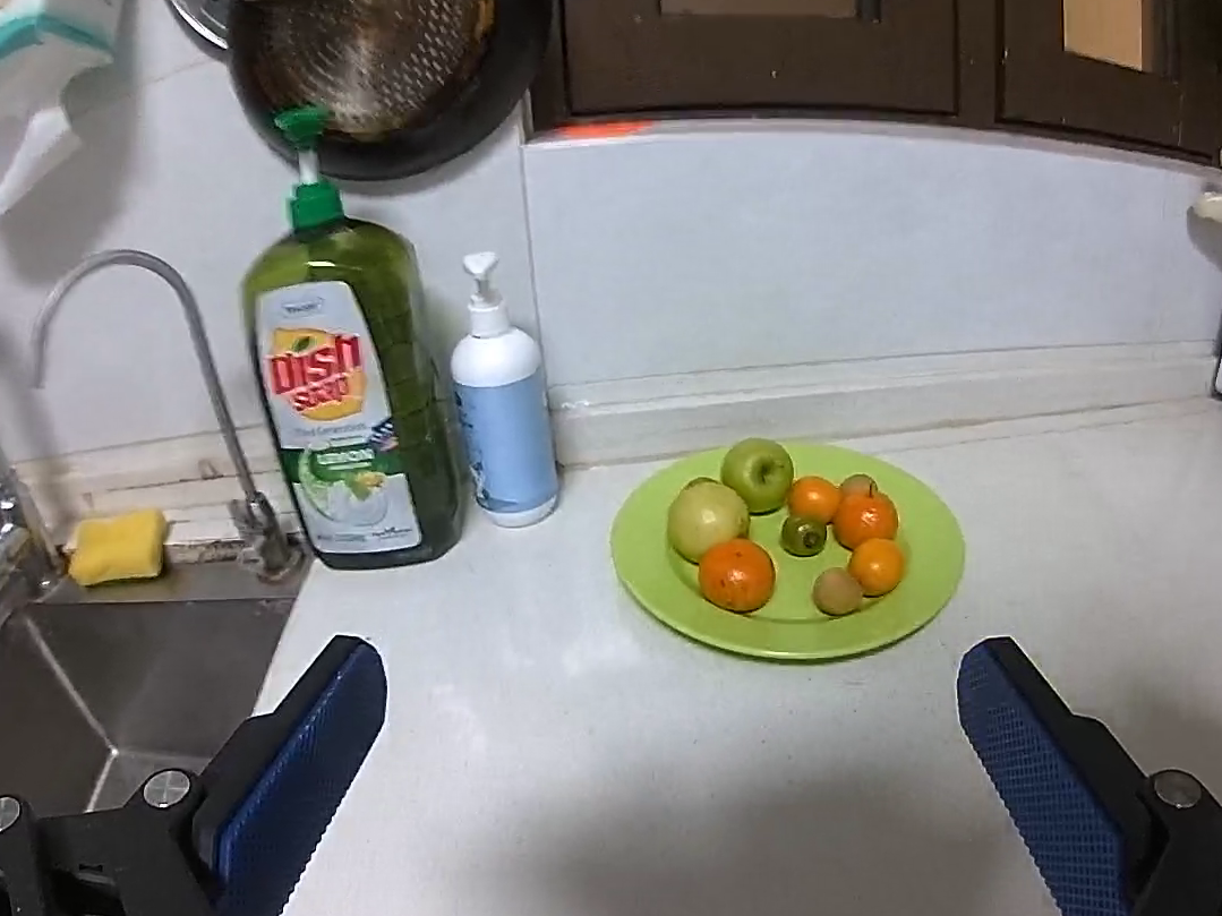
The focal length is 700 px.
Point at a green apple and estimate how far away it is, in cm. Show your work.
Location: (757, 472)
Opposite edges: (736, 444), (785, 501)
Span in pixels = sqrt((785 - 736)**2 + (501 - 444)**2) = 75 px
Actual span ~ 5.0 cm
Distance = focal length * actual span / span in pixels = 700 * 5.0 / 75 = 46.7 cm
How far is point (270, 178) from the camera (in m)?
0.415
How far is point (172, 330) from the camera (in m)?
0.453
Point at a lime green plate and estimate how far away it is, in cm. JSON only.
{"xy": [924, 582], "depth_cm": 38.3}
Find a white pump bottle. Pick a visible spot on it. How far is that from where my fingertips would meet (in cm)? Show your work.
Where the fingertips would meet: at (669, 625), depth ~ 13.1 cm
White pump bottle: at (502, 412), depth ~ 42.9 cm
Forward = object depth - fingertip depth = 42.9 - 13.1 = 29.8 cm
Right of the fingertips ~ -10.6 cm
Down from the fingertips ~ -5.5 cm
Straight-line distance = sqrt(forward**2 + right**2 + down**2) = sqrt(29.8**2 + (-10.6)**2 + (-5.5)**2) = 32.1 cm
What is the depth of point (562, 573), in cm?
43.2
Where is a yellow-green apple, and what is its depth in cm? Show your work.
Location: (709, 520)
Opposite edges: (667, 539), (737, 498)
Span in pixels = sqrt((737 - 667)**2 + (539 - 498)**2) = 81 px
Actual span ~ 4.9 cm
Distance = focal length * actual span / span in pixels = 700 * 4.9 / 81 = 42.3 cm
